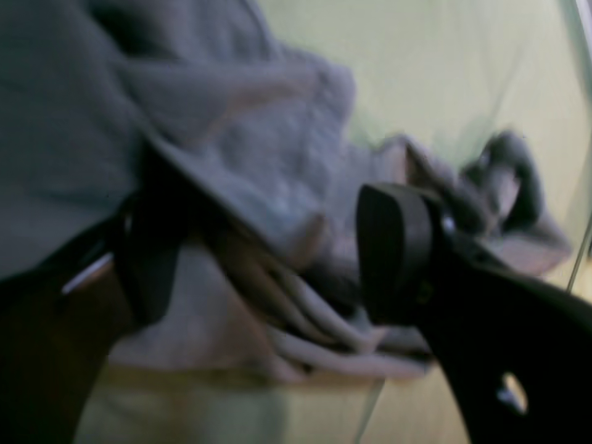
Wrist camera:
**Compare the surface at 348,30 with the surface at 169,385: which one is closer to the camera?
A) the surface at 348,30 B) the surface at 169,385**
B) the surface at 169,385

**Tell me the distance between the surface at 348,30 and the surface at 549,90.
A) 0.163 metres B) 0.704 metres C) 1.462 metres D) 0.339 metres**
D) 0.339 metres

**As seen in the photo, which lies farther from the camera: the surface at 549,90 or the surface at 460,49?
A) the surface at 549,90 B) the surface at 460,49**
A) the surface at 549,90

